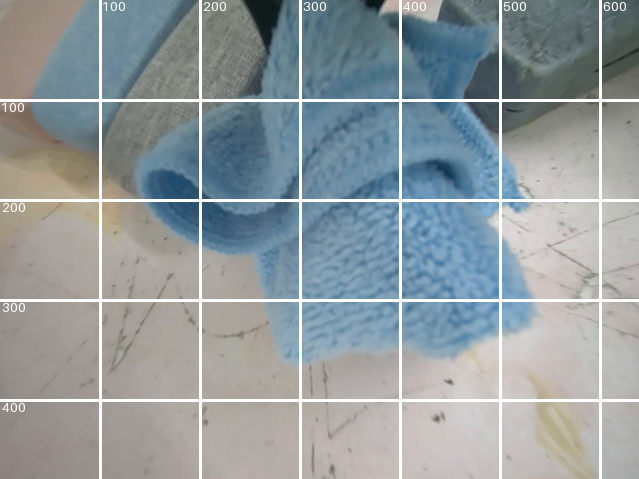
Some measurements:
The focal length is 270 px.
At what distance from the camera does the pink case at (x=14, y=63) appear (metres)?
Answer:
~0.176m
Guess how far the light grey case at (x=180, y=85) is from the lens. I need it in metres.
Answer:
~0.133m
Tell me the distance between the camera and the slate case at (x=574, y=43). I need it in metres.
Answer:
~0.111m
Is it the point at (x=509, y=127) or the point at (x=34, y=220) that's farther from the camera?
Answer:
the point at (x=34, y=220)
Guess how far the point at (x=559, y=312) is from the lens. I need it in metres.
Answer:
~0.114m
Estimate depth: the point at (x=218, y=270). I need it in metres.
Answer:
~0.143m
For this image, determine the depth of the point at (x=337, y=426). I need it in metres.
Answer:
~0.114m
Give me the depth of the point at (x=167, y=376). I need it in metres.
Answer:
~0.131m
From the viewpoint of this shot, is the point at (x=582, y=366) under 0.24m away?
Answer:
yes
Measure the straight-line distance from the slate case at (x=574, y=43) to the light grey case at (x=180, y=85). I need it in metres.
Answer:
~0.176m
